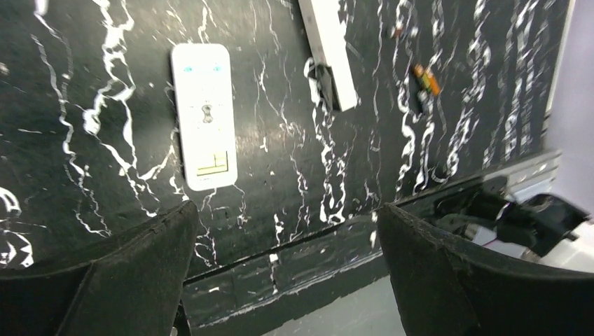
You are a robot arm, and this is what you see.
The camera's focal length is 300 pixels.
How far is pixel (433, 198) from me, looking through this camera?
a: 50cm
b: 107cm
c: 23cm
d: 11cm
a
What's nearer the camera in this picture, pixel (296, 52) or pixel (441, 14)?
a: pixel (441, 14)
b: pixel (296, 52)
b
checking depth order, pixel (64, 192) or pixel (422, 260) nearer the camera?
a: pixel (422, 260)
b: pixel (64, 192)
a
